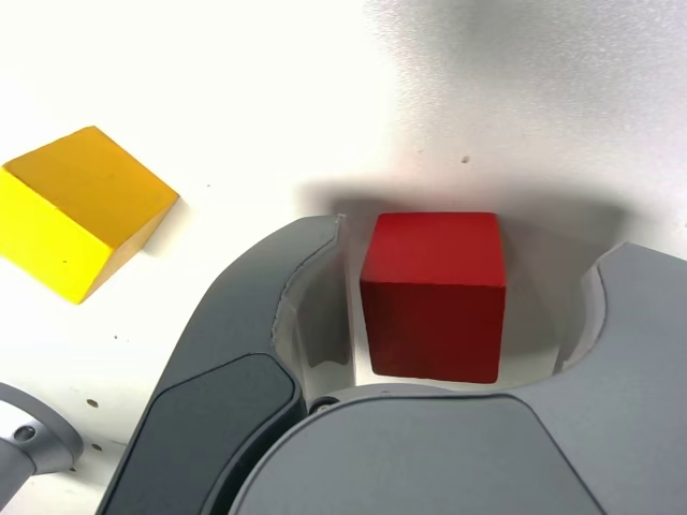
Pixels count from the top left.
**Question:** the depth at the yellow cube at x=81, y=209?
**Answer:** about 0.134 meters

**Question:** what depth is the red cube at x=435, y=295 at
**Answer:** about 0.116 meters

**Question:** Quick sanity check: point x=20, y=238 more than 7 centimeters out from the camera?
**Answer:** yes

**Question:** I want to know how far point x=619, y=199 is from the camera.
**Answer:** about 0.128 meters

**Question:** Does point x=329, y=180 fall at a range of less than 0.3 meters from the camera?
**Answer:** yes

